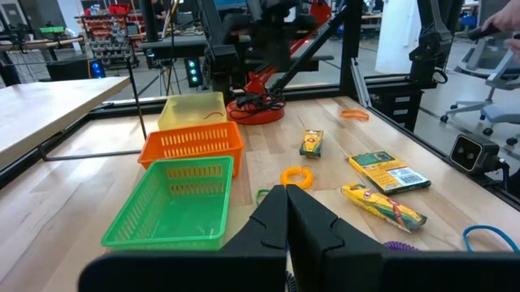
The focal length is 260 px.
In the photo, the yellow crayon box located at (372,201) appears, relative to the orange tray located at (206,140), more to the right.
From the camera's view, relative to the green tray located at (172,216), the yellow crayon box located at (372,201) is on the right.
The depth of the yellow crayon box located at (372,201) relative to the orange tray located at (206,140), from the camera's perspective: closer.
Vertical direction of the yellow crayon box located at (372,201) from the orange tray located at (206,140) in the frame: down
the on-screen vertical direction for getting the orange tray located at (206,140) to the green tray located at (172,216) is down
